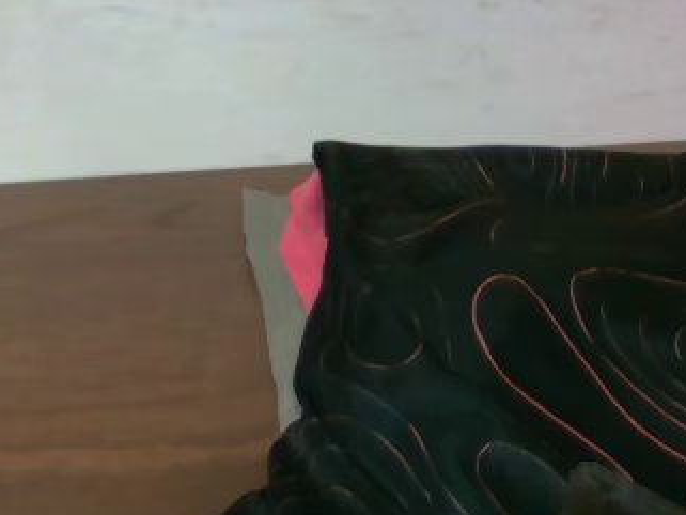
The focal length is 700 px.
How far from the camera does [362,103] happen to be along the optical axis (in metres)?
0.619

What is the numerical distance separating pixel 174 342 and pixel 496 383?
0.179 meters

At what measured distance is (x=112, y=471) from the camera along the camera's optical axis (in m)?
0.303

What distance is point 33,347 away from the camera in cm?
37.6

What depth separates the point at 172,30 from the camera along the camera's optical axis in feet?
1.801

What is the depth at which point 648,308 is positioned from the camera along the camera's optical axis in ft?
1.195

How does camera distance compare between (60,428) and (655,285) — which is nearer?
(60,428)

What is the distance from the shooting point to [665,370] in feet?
1.083

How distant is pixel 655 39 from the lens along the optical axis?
0.656 metres

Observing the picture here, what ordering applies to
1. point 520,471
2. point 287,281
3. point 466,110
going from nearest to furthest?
point 520,471, point 287,281, point 466,110

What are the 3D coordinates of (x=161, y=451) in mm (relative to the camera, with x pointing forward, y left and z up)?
(317, 86, -92)

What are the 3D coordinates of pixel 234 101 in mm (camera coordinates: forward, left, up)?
(590, 94, 133)

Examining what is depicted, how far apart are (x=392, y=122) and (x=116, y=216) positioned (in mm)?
259

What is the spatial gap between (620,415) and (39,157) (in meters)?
0.483

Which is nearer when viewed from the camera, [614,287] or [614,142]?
[614,287]

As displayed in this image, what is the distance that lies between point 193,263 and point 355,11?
0.258m

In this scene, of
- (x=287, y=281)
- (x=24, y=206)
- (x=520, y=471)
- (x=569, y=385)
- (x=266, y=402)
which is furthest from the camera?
(x=24, y=206)

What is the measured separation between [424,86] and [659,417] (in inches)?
15.26

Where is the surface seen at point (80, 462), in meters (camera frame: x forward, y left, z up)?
(0.306, 0.122, -0.096)

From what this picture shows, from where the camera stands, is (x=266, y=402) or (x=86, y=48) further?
(x=86, y=48)

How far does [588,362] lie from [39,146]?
46.0 centimetres

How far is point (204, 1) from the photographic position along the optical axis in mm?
545

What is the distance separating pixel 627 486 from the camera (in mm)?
91
